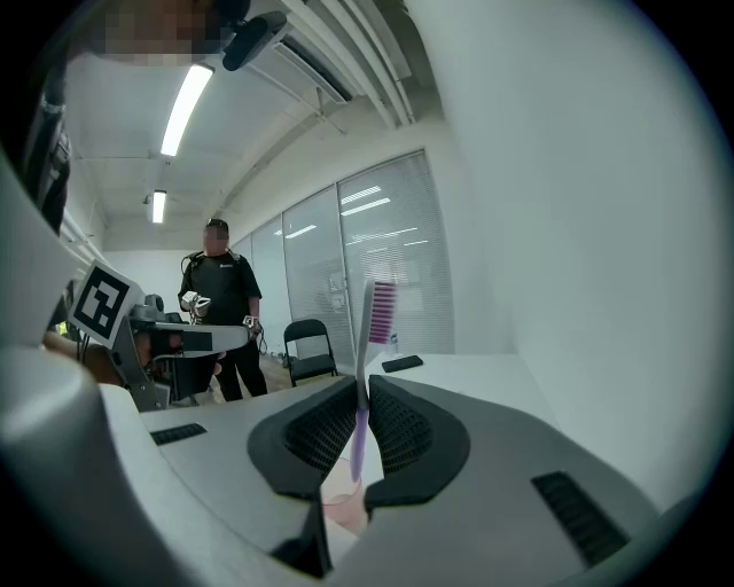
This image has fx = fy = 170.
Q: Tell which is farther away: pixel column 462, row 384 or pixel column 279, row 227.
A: pixel column 279, row 227
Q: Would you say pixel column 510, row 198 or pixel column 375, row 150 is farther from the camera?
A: pixel column 375, row 150
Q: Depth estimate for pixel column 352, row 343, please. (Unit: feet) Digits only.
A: 6.6
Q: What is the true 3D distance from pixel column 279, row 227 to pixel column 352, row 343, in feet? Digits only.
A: 6.9
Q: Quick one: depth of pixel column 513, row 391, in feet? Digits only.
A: 1.2
